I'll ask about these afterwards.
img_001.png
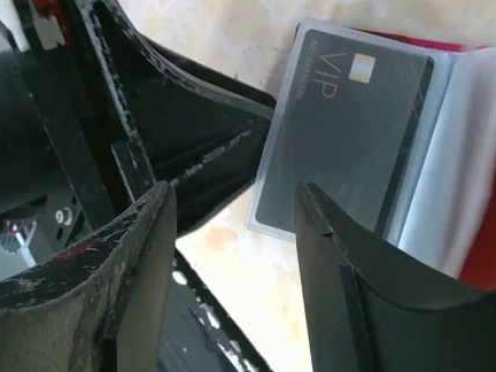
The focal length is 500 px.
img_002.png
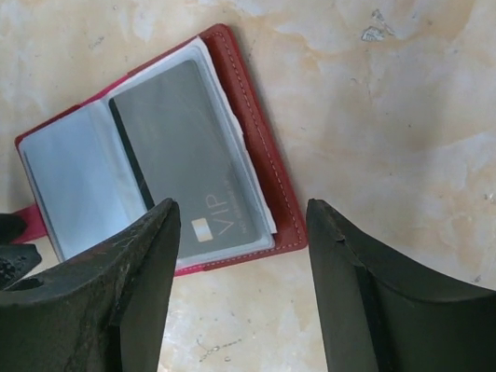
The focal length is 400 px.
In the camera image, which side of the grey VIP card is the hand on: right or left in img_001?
left
